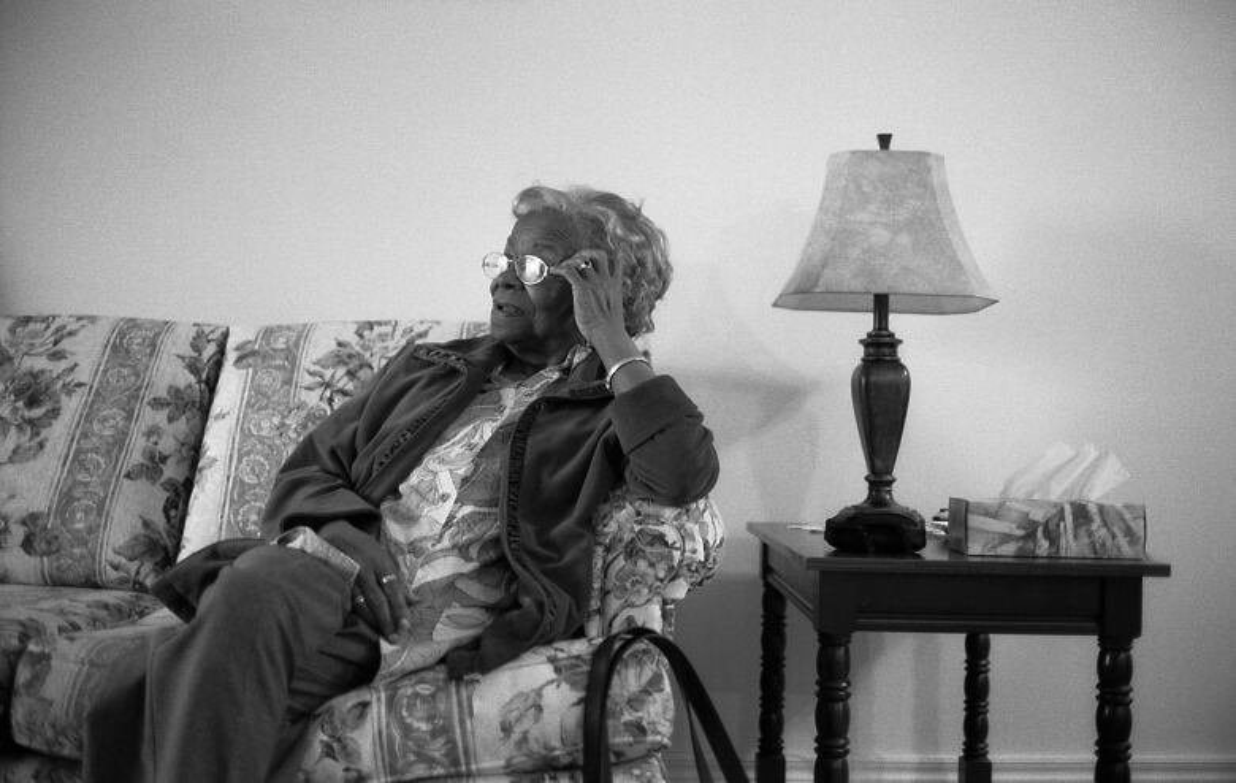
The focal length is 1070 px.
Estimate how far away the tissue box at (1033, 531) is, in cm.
173.1
